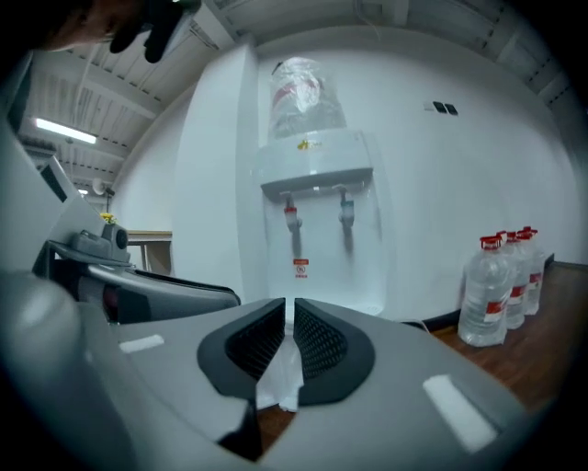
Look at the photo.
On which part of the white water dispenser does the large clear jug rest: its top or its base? Top
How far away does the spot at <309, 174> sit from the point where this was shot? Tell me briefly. 26.8 cm, roughly.
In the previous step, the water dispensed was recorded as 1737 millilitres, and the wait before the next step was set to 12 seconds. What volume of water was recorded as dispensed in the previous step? The recorded volume of water was 1737 millilitres.
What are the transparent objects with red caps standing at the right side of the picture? They are large plastic bottles.
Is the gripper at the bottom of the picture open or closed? Almost closed
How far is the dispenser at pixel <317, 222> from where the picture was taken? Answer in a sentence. The depth is 29.8 cm.
